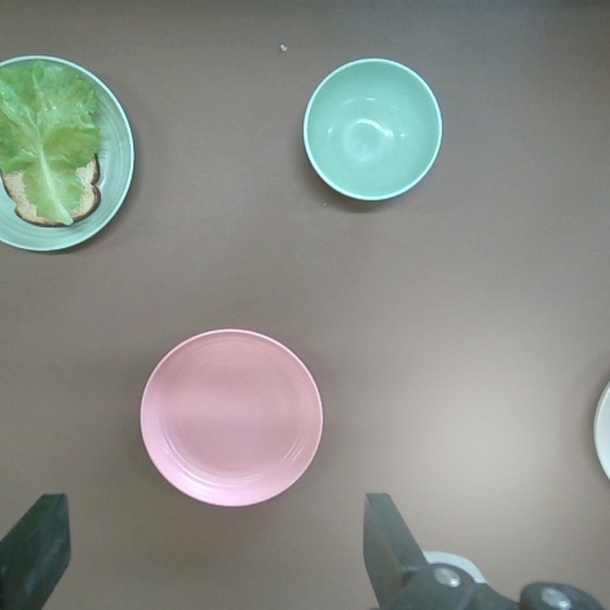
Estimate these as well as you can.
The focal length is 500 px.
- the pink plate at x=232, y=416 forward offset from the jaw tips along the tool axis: 15.4 inches.
